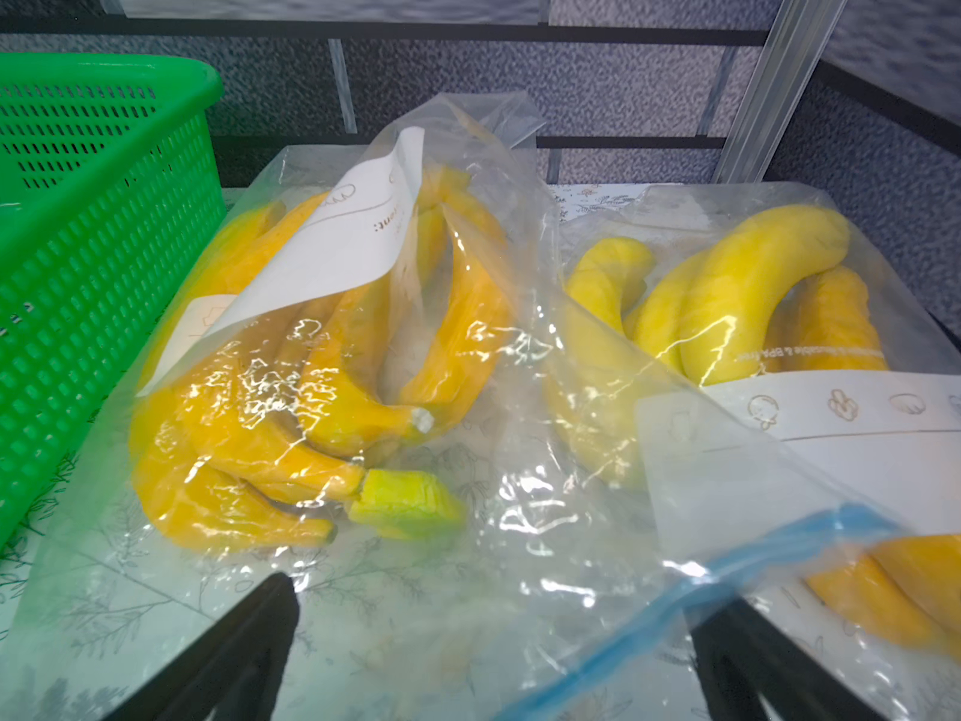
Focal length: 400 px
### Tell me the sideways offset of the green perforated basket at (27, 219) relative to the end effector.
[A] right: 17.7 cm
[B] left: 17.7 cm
[B]

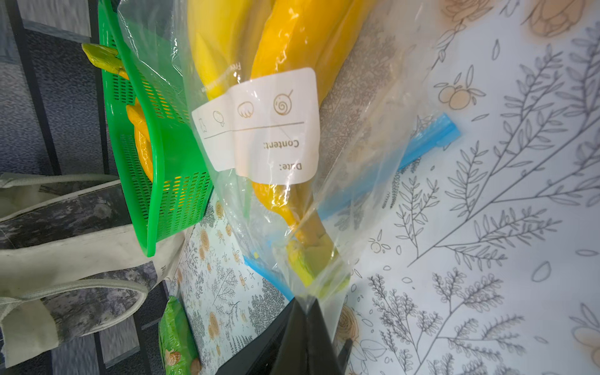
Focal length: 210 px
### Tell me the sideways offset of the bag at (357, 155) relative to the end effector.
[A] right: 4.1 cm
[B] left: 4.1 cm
[A]

